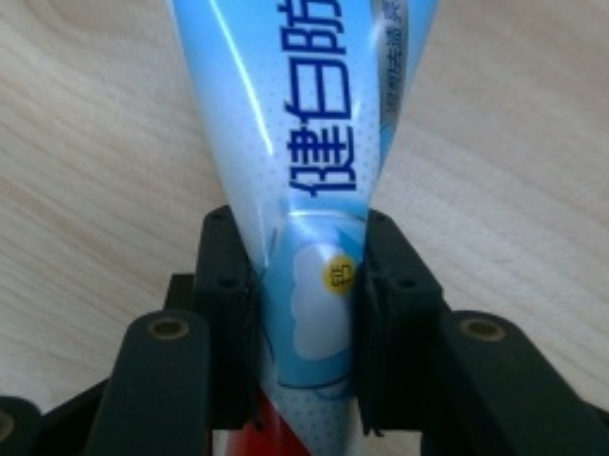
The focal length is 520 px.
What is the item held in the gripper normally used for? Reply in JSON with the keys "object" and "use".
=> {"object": "toothpaste tube", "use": "brushing teeth"}
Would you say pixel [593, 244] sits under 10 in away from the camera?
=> Yes.
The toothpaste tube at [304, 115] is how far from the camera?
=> Approx. 3.1 in.
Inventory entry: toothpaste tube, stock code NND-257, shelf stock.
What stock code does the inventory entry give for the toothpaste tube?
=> The stock code given for the toothpaste tube is NND-257.
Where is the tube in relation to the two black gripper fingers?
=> Between the two fingers
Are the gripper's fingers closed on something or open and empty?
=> They are closed on the tube, squeezing it from both sides.
